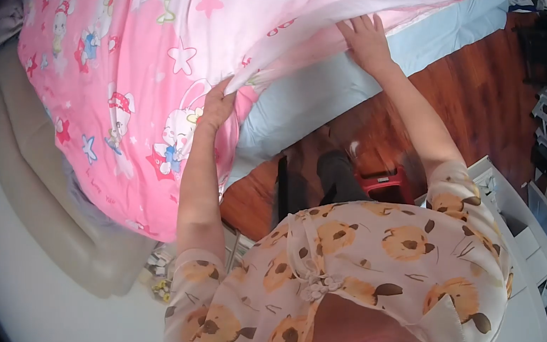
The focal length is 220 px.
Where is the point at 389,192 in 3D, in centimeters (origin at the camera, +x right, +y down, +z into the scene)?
(68.2, 13.2, 114.7)

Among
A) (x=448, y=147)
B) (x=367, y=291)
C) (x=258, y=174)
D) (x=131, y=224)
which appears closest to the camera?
(x=367, y=291)

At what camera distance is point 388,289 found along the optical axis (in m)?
0.177

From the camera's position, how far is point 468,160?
98.0 centimetres

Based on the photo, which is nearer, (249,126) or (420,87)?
(249,126)

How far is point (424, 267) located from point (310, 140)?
3.038 feet

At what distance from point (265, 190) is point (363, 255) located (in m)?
1.104

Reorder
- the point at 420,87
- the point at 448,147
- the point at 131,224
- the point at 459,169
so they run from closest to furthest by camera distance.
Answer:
the point at 459,169 → the point at 448,147 → the point at 131,224 → the point at 420,87

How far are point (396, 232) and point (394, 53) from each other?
1.549 feet

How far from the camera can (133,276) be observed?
41.06 inches

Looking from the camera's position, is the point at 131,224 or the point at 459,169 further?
the point at 131,224

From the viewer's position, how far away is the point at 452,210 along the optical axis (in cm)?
20.7

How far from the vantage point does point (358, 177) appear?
1148 millimetres

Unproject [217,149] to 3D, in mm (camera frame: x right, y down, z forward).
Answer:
(-147, -55, 552)

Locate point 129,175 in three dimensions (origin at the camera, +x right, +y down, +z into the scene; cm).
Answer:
(-54.5, 2.2, 68.8)

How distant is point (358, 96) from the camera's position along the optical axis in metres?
0.595

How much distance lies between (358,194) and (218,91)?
0.555 meters

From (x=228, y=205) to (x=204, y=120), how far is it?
3.566 feet

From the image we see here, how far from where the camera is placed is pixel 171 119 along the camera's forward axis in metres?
0.577

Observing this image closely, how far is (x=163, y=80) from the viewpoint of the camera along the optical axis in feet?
1.618

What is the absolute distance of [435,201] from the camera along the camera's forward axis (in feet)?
0.811

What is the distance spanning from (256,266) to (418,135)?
0.339 metres

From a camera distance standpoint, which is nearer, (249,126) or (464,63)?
(249,126)
